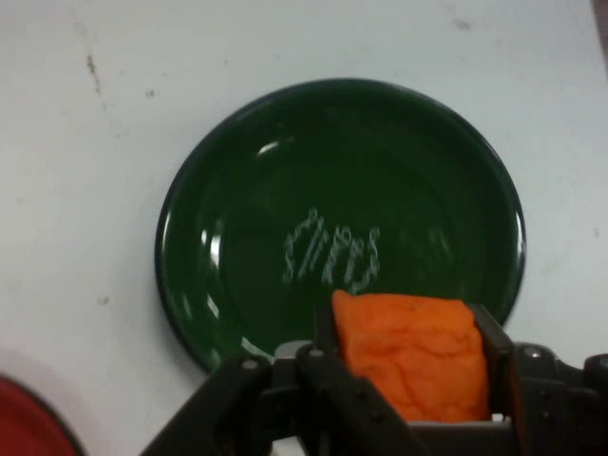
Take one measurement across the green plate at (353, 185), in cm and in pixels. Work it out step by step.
Actual span ≈ 21.3 cm
Opposite edges: (156, 243), (512, 185)
Span in the image = √((512 − 156)² + (243 − 185)²) = 361 px
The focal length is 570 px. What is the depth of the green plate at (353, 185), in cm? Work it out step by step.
Depth = focal length × actual span / span in the image = 570 × 21.3 / 361 = 33.6 cm
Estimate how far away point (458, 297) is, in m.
0.333
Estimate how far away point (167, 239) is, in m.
0.350
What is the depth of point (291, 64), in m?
0.416
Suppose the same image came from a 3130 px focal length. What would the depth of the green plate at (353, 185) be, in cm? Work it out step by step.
Depth = focal length × actual span / span in the image = 3130 × 21.3 / 361 = 184.7 cm
